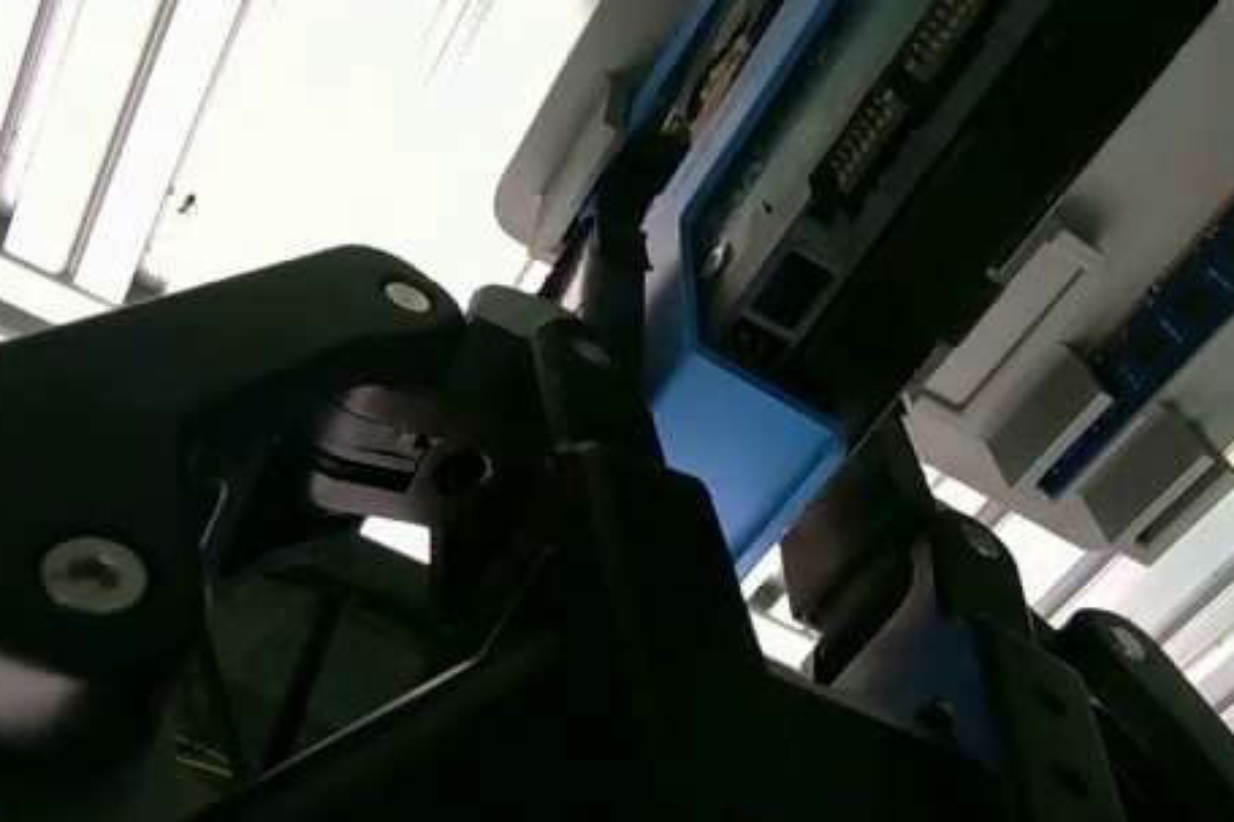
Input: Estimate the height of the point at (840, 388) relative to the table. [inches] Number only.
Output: 6.2
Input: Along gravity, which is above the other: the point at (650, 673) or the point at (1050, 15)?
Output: point at (650, 673)
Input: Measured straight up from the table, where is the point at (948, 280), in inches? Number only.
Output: 6.3
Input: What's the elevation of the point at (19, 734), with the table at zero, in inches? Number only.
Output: 8.5
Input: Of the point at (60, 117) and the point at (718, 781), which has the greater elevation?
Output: point at (718, 781)
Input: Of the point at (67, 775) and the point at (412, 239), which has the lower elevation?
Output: point at (412, 239)
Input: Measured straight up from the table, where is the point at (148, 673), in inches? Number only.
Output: 8.4
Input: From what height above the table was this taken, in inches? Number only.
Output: 10.2
